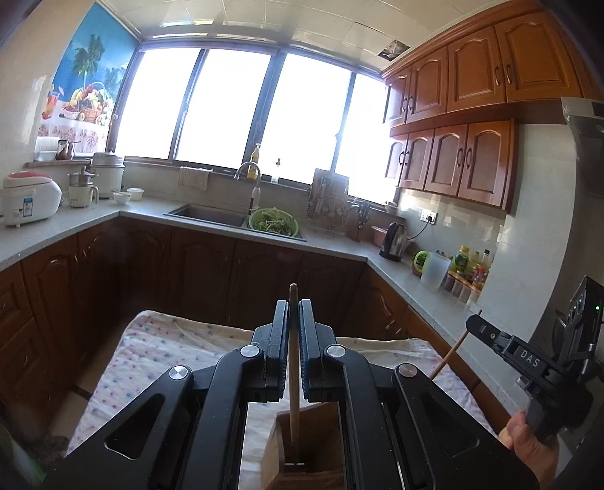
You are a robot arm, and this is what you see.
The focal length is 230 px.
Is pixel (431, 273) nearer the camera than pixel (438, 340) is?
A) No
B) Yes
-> A)
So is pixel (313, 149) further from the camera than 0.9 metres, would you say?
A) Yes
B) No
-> A)
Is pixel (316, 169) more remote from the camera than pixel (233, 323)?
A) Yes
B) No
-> A)
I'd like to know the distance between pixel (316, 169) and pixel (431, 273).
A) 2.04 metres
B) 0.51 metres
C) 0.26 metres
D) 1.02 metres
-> D)
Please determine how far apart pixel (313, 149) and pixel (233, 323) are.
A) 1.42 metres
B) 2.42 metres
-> A)
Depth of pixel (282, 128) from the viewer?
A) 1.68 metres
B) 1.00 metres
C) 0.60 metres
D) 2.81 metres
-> A)
